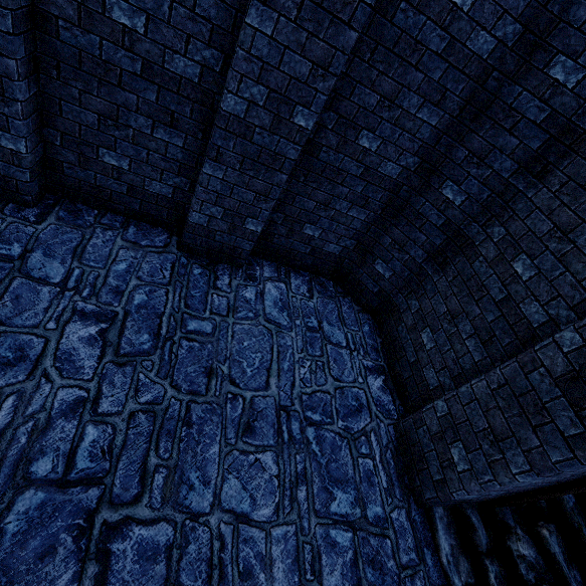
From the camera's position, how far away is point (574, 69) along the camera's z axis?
3386 mm

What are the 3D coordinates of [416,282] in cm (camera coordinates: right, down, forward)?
(193, -15, 505)

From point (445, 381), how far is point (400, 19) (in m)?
4.07

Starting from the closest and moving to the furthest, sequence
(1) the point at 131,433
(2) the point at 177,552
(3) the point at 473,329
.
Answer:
(2) the point at 177,552
(1) the point at 131,433
(3) the point at 473,329

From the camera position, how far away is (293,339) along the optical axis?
4593mm

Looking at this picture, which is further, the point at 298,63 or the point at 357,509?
the point at 357,509

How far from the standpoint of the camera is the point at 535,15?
132 inches

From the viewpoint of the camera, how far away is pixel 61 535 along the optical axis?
7.57 ft

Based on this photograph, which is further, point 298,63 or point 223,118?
point 223,118

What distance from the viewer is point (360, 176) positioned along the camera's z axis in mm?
4494

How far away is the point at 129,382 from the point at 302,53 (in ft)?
11.9

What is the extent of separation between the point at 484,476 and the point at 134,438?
3.40 meters

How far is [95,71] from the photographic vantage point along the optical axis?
3.37 meters

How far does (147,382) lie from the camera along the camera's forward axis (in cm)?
329

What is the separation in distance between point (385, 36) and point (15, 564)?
5446mm

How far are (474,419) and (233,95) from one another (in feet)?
13.7

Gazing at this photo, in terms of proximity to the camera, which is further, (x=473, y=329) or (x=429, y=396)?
(x=429, y=396)

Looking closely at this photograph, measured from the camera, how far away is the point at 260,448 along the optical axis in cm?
338

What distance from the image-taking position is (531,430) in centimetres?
291

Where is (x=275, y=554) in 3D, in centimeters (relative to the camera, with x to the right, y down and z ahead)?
(-16, 235, 283)

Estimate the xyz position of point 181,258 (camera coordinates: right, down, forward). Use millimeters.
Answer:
(-1609, -486, 4621)

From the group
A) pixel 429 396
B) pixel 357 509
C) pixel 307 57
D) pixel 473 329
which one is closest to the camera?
pixel 307 57

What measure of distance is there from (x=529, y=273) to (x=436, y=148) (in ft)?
6.39
